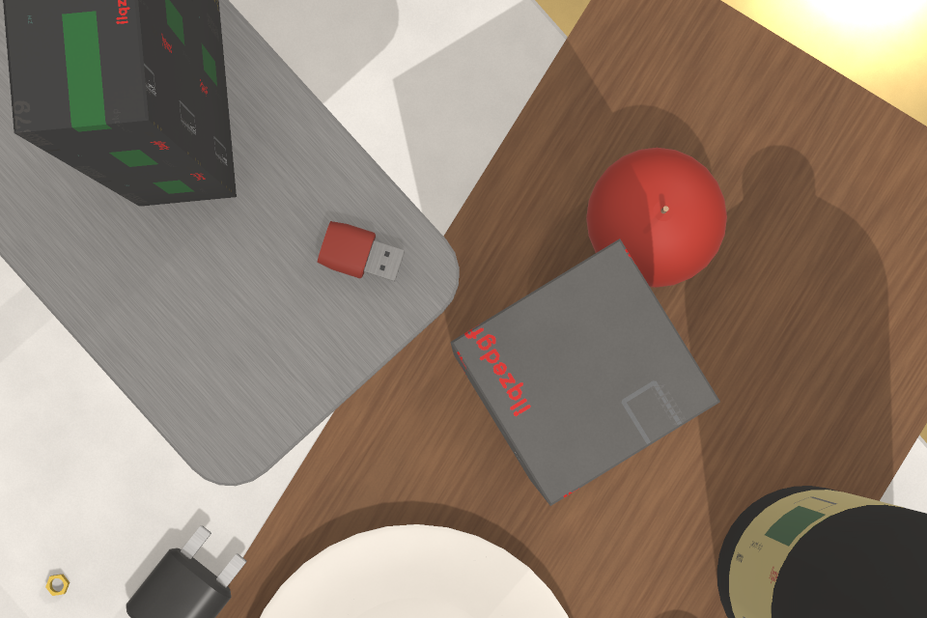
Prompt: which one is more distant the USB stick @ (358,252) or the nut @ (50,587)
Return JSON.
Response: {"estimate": "nut"}

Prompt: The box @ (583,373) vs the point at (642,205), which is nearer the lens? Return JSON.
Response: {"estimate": "box @ (583,373)"}

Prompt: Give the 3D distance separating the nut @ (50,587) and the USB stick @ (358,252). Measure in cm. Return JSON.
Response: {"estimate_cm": 31.6}

